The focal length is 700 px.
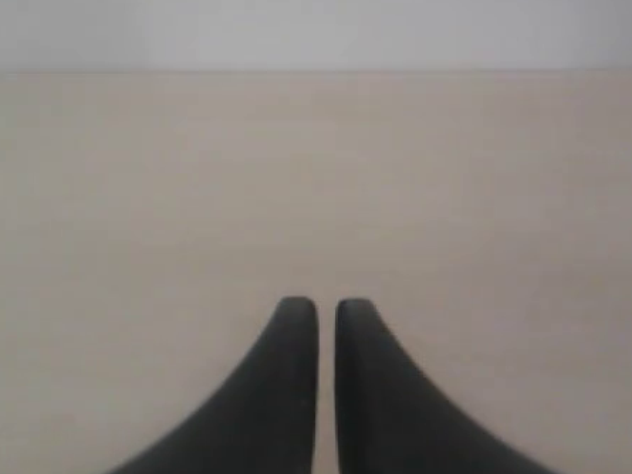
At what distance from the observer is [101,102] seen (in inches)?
25.17

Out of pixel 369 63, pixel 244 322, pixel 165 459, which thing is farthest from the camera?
pixel 369 63

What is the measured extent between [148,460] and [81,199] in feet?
1.52

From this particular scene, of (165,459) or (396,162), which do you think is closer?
(165,459)

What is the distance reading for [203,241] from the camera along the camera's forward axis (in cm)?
45.3

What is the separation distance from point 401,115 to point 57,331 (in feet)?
1.05

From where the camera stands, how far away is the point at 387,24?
62.4 cm

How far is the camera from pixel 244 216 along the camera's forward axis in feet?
1.55

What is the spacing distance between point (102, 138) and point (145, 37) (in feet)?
0.43

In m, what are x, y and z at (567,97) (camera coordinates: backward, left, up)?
(-0.585, -0.214, 0.119)

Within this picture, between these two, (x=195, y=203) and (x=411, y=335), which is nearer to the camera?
(x=411, y=335)

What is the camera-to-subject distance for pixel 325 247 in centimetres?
44.0

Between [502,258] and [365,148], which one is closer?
[502,258]

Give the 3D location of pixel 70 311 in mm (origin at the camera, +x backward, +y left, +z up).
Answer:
(-409, 140, -42)

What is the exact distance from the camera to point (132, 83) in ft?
2.20

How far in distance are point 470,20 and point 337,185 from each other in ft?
0.75

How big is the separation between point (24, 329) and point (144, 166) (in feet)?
0.58

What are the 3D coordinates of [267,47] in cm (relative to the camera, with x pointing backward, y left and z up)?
(-65.0, 4.6, 17.9)

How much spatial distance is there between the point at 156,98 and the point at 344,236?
280 millimetres

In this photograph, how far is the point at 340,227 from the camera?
45.5 cm

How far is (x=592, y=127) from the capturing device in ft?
1.77

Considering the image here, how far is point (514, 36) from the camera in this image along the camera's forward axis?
0.62 meters

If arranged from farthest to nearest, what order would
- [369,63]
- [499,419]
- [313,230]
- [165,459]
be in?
[369,63] → [313,230] → [499,419] → [165,459]
